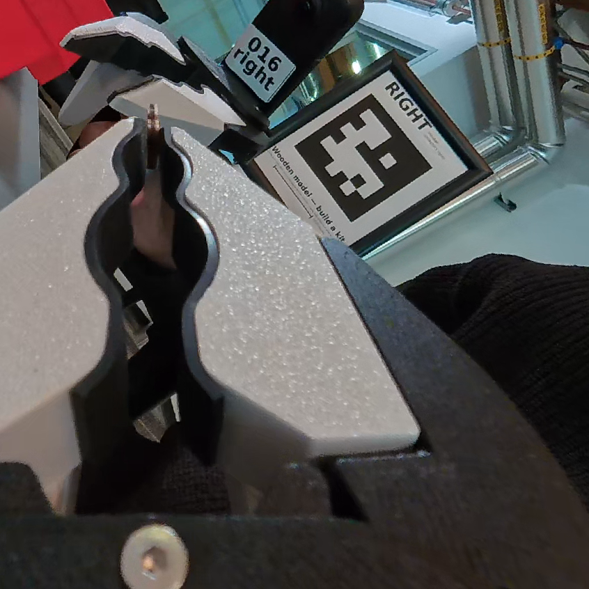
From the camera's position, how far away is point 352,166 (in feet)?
2.991

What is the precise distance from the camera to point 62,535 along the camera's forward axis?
5.4cm

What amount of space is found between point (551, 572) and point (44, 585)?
0.047 metres

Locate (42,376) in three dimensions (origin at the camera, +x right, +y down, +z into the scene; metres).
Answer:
(-0.032, 0.010, 0.069)

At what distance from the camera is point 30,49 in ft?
1.180

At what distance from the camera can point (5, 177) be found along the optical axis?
293 millimetres

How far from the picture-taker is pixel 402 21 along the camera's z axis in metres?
3.759

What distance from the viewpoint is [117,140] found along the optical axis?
110 millimetres

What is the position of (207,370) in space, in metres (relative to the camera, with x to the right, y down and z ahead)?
(-0.012, 0.009, 0.075)

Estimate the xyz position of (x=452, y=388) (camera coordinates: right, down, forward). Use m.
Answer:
(0.018, 0.010, 0.080)

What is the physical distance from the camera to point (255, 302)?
0.278 ft

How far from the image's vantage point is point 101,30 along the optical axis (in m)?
0.188

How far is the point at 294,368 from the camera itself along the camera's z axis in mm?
78
